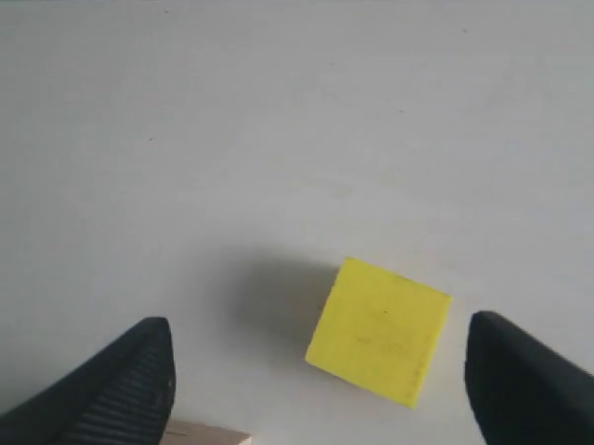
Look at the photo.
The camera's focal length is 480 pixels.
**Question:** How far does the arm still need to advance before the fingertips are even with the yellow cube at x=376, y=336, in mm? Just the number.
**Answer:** 113

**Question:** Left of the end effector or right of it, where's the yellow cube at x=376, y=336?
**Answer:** right

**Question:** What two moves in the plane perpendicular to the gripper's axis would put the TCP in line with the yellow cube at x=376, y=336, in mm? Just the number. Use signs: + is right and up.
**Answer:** (32, -73)

